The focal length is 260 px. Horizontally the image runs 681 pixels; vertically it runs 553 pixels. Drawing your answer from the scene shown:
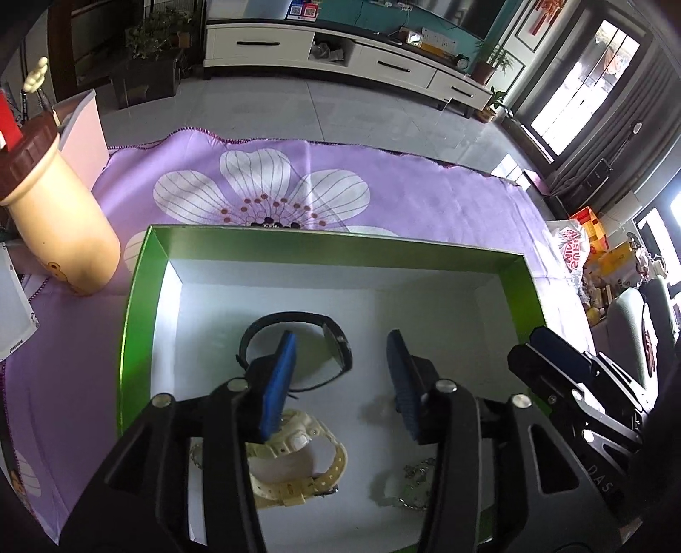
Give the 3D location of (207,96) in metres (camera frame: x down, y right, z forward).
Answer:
(-0.906, -0.697, 1.018)

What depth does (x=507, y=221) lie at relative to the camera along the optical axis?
1.118 feet

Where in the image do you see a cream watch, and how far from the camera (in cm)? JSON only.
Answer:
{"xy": [298, 460], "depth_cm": 13.8}

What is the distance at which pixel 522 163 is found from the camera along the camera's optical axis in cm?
175.8

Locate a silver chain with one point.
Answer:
[413, 481]

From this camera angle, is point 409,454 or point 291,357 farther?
point 409,454

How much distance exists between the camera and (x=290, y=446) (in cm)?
11.0

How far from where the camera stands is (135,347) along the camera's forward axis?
9.3cm

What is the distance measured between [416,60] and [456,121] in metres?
0.619

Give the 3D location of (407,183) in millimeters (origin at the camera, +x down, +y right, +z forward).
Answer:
(-105, 83, 302)

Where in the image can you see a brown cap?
(28,155)

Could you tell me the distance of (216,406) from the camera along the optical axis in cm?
6.3

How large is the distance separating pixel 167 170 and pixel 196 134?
53mm

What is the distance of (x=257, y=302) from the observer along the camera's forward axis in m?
0.183

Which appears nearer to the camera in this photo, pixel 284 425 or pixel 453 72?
pixel 284 425

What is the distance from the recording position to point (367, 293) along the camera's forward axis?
0.210 m

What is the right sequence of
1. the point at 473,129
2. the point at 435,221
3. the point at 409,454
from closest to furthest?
the point at 409,454 < the point at 435,221 < the point at 473,129

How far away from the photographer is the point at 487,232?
0.308 meters

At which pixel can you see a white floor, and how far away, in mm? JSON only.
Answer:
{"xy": [262, 99], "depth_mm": 1094}

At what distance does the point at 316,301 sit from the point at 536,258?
0.348 metres

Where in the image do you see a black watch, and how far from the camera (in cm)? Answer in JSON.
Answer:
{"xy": [336, 353], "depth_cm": 16.0}

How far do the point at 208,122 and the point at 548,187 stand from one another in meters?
2.480
